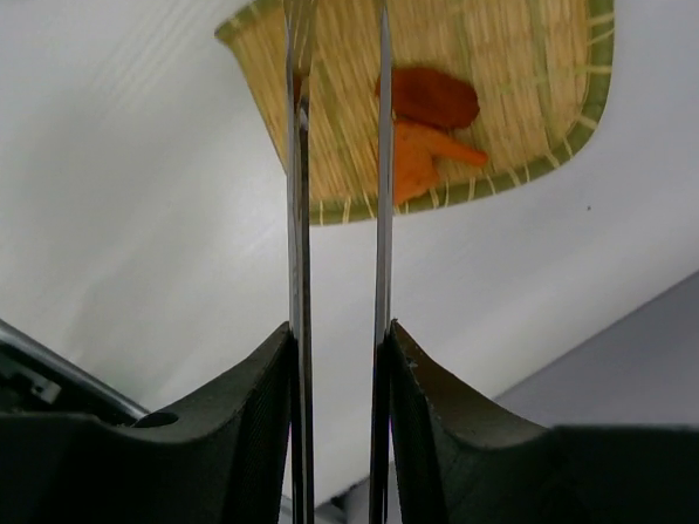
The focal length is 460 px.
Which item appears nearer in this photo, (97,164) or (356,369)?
(97,164)

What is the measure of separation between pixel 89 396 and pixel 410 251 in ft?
0.984

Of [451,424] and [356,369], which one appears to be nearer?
[451,424]

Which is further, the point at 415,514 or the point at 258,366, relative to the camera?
the point at 258,366

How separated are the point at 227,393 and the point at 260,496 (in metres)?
0.020

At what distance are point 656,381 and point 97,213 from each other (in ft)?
1.567

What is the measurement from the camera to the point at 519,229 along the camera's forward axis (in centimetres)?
35.2

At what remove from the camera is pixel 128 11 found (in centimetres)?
26.5

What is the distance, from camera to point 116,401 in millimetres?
407

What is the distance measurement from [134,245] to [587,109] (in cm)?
32.0

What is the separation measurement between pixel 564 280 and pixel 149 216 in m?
0.329

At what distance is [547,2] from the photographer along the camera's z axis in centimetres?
26.6

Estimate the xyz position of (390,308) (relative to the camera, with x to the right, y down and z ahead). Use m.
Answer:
(0.034, 0.039, 0.379)

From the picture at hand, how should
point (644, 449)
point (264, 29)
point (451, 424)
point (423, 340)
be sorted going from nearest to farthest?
point (644, 449) → point (451, 424) → point (264, 29) → point (423, 340)

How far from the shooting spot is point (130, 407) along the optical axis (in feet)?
1.348

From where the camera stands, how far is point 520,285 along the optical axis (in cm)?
37.8

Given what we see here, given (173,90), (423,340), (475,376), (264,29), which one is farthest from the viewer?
(475,376)

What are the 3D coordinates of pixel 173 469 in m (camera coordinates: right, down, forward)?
(-0.017, 0.020, 0.045)

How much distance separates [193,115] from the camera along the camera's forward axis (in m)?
0.295

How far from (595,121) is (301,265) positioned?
0.717ft

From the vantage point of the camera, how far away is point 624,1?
284mm

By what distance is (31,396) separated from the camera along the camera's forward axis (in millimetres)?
383

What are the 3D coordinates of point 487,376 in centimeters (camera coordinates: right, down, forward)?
(12.8, 10.7, 42.4)
